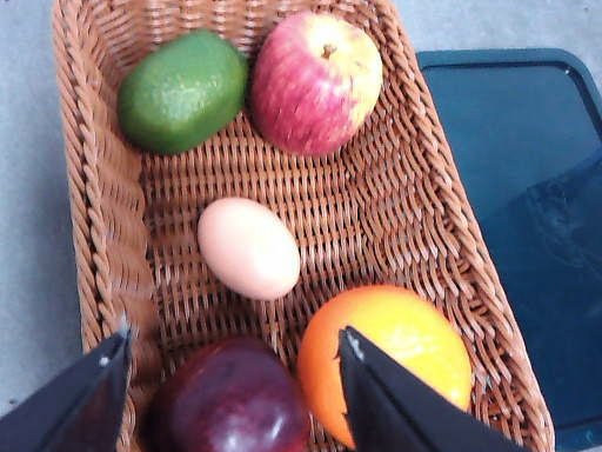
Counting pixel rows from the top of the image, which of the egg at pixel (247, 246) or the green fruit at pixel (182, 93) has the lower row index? the green fruit
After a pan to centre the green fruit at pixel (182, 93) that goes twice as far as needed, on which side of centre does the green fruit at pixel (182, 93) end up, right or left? right
